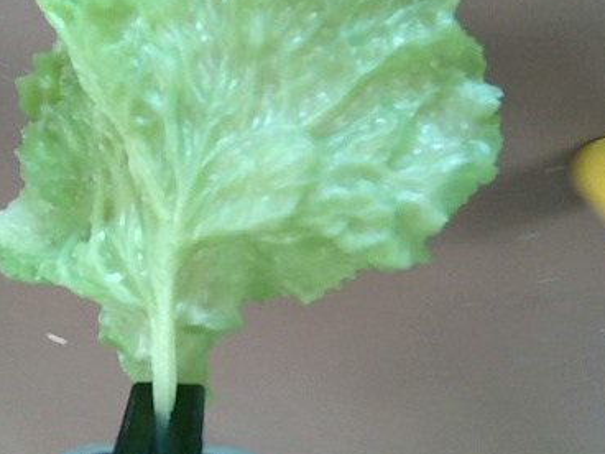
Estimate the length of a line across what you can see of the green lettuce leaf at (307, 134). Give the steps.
Real size ≈ 10.8 cm
Endpoints: (20, 95), (494, 160)
Size in pixels = √((494 − 20)² + (160 − 95)²) = 478 px
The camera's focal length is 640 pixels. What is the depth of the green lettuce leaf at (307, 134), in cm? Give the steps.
Depth = focal length × real size / size in pixels = 640 × 10.8 / 478 = 14.5 cm
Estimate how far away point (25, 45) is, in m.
0.50
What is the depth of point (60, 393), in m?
0.64
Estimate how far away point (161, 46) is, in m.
0.13
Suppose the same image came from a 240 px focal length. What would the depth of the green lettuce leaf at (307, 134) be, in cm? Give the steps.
Depth = focal length × real size / size in pixels = 240 × 10.8 / 478 = 5.4 cm
